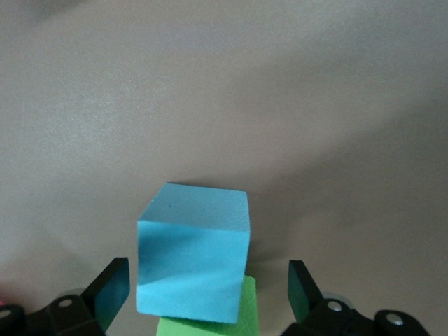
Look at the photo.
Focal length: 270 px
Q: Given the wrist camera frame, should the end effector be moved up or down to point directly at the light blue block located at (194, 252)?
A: up
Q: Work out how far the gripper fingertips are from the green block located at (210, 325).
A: approx. 3.0 centimetres
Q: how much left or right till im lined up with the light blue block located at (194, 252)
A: left by 0.6 centimetres
